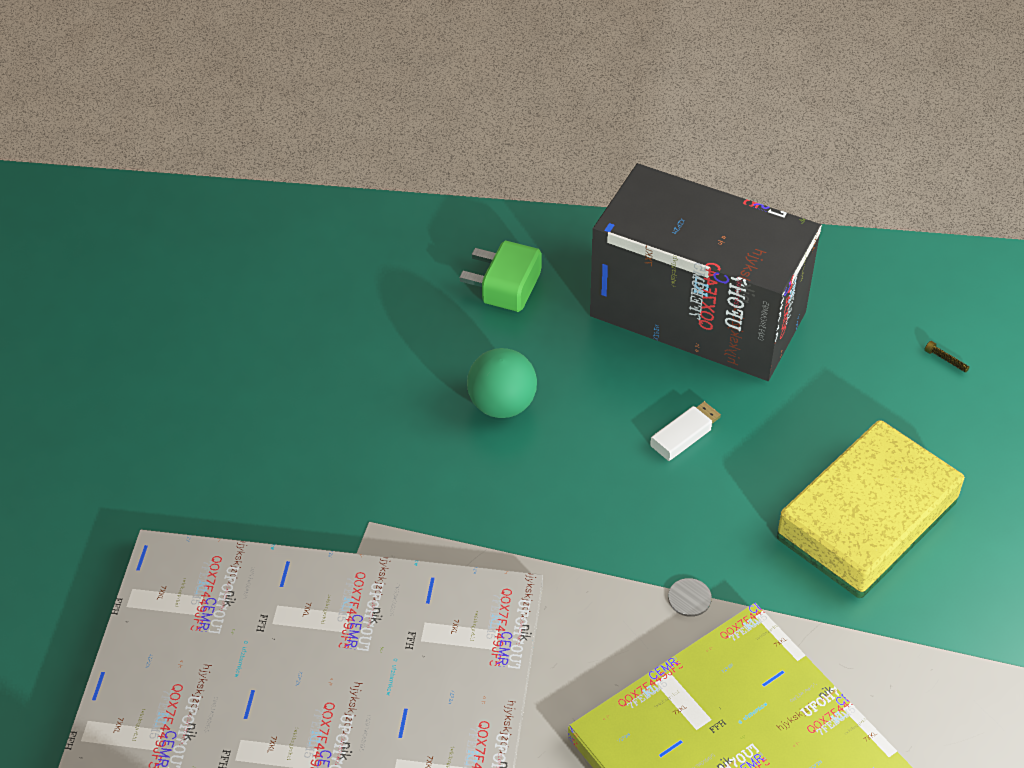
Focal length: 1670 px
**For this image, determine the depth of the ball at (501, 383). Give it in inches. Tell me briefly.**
Roughly 39.5 in.

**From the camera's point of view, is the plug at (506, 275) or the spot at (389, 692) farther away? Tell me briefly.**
It would be the plug at (506, 275).

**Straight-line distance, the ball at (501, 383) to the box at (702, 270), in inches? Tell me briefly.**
~5.5 in

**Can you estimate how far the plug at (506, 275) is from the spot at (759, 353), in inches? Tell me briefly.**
It's about 6.7 in.

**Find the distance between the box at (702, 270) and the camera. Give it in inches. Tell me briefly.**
It's about 39.6 in away.

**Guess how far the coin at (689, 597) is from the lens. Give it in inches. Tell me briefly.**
Depth: 37.2 in.

